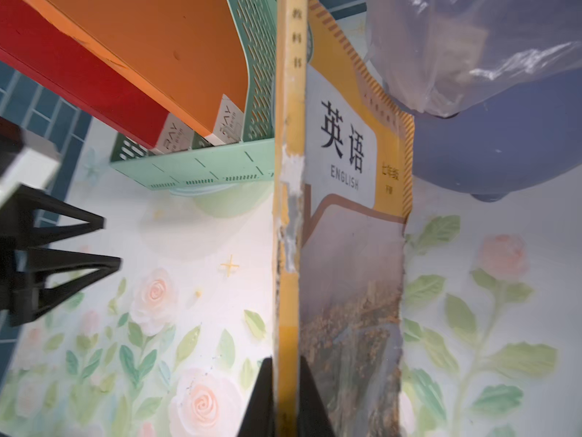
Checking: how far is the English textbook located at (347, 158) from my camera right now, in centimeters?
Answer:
14.5 cm
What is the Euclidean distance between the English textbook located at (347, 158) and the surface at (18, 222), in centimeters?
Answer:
25.1 cm
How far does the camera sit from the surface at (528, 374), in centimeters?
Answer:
24.7 cm
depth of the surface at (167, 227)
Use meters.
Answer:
0.416 m
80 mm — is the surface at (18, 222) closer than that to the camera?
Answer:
no
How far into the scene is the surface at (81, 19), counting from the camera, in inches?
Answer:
7.7 in
